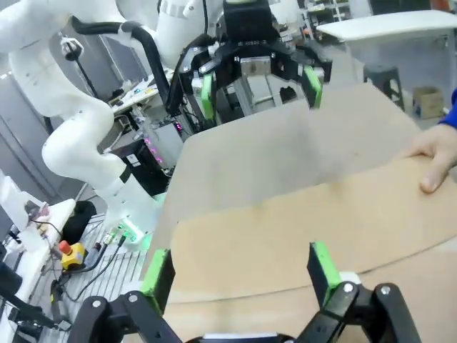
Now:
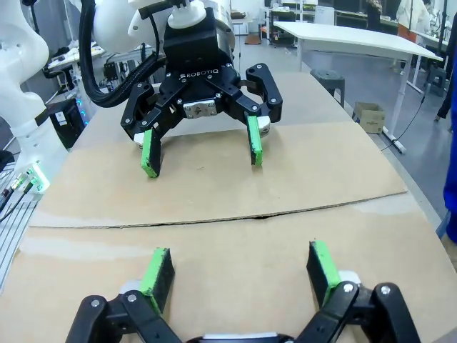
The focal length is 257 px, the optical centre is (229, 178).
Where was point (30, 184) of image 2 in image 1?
[123, 237]
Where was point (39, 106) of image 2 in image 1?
[120, 164]
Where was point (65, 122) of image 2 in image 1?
[138, 163]
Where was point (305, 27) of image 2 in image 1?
[346, 26]
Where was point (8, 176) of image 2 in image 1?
[96, 228]
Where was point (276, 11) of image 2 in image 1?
[312, 11]
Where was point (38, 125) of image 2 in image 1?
[124, 182]
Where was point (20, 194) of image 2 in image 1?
[114, 247]
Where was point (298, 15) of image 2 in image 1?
[334, 9]
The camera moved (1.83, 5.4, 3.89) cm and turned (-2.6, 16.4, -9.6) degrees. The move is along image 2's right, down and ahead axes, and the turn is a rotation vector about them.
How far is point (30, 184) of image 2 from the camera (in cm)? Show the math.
Same point in image 1: (123, 237)
Lens distortion: too large to triangulate
Estimated depth ≈ 53.2 cm
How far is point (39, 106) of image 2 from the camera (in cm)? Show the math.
Same point in image 1: (120, 164)
Lens distortion: too large to triangulate
Estimated depth ≈ 48.1 cm
